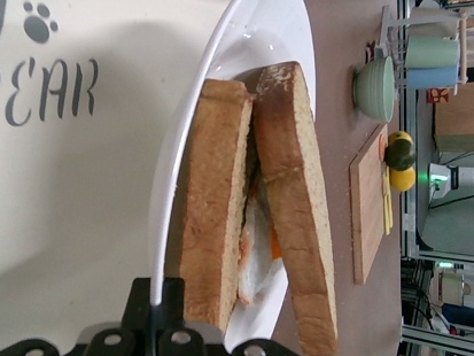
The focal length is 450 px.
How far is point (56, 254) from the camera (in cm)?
21.6
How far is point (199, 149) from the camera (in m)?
0.181
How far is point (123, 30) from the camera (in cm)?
25.7
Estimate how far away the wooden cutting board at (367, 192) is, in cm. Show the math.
Actual span ≈ 27.5 cm
Edge pixels: (365, 280), (369, 138)
Apparent span = √((369 − 365)² + (280 − 138)²) = 142 px
Depth = focal length × actual span ÷ apparent span = 450 × 27.5 ÷ 142 = 87.1 cm
